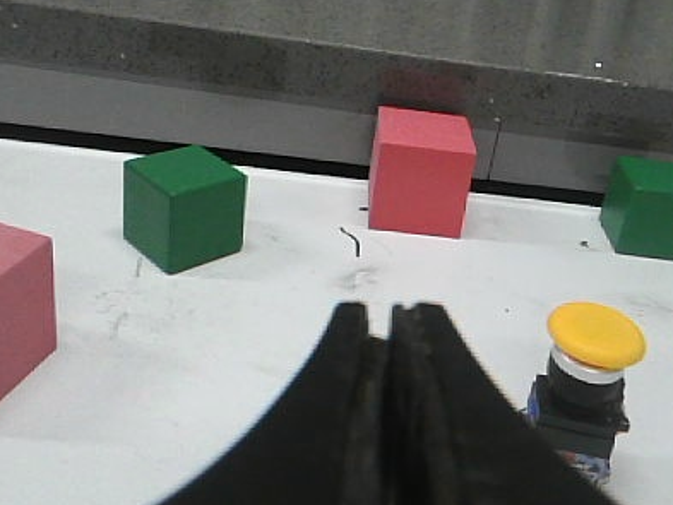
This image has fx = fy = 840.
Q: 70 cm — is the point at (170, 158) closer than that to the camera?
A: yep
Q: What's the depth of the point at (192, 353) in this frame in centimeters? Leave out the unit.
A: 40.7
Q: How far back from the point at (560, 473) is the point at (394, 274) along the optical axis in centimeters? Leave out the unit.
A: 40.7
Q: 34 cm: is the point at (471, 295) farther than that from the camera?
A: yep
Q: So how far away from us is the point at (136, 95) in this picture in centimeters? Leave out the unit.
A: 56.6
